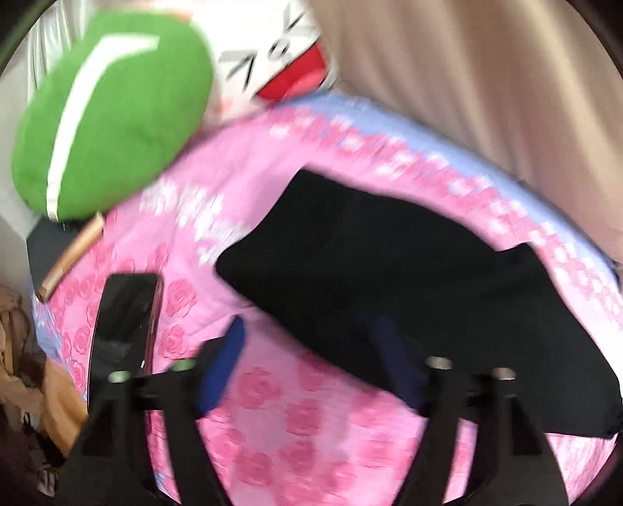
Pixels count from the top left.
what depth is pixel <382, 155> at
around 0.377 m
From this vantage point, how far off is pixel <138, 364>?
around 0.161 m
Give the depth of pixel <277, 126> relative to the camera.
around 0.404 m
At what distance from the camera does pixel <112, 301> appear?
around 0.191 m
